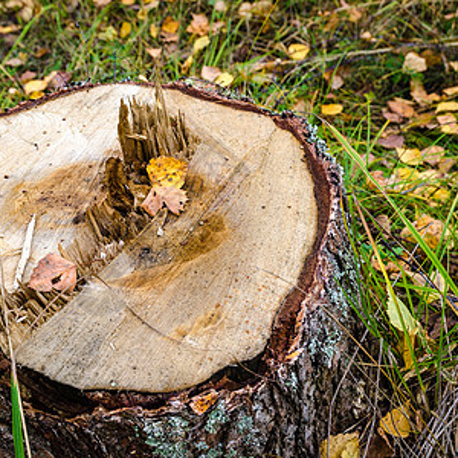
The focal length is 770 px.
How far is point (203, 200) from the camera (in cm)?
78.6
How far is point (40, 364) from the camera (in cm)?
66.9
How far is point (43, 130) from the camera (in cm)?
91.3
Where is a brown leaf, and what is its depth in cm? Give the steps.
Pixel: (54, 275)
Edges: (29, 280), (75, 272)
Span in the image = sqrt((75 - 29)^2 + (280 - 272)^2) = 47 px
True span: about 4.4 cm
Depth = focal length * true span / span in the image = 770 * 4.4 / 47 = 72.1 cm
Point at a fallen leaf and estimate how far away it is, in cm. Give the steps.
Pixel: (400, 315)
Edges: (387, 289), (412, 333)
Span in the image = sqrt((412 - 387)^2 + (333 - 289)^2) = 51 px
True span: about 5.2 cm
Depth = focal length * true span / span in the image = 770 * 5.2 / 51 = 78.5 cm
